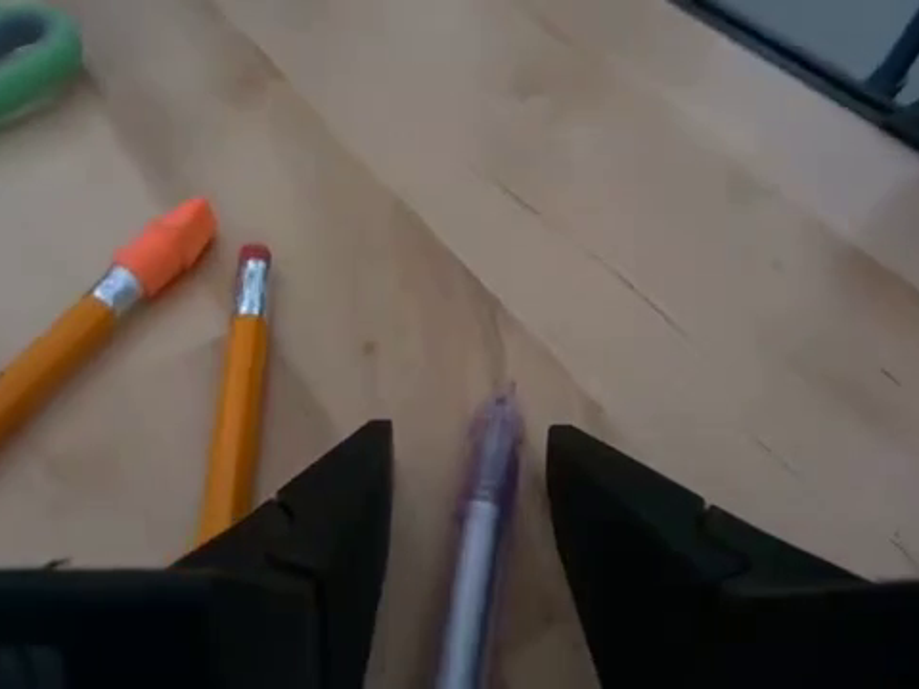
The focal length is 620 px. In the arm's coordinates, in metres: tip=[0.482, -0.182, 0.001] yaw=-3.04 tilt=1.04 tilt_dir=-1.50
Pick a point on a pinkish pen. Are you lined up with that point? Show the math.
Pinkish pen: pixel (475, 546)
Spot straight below the gripper: (478, 467)
Gap right in the picture ≈ 0.000 m
Gap up in the picture ≈ -0.014 m
Picture right, in the arm's axes = (cos(yaw), sin(yaw)) = (cos(-3.04), sin(-3.04)) = (-0.995, -0.101)
Picture up, in the arm's axes = (-sin(yaw), cos(yaw)) = (0.101, -0.995)
Move = gap right × picture right + gap up × picture up = 0.000 × (-0.995, -0.101) + (-0.014) × (0.101, -0.995) = (-0.001, 0.014) m
New position = tip + move = (0.482, -0.182) + (-0.001, 0.014) = (0.481, -0.168) m
Distance to move = √((-0.001)² + 0.014²) = 0.014 m
Lined up (within 0.02 m)? 0.014 < 0.02, so yes
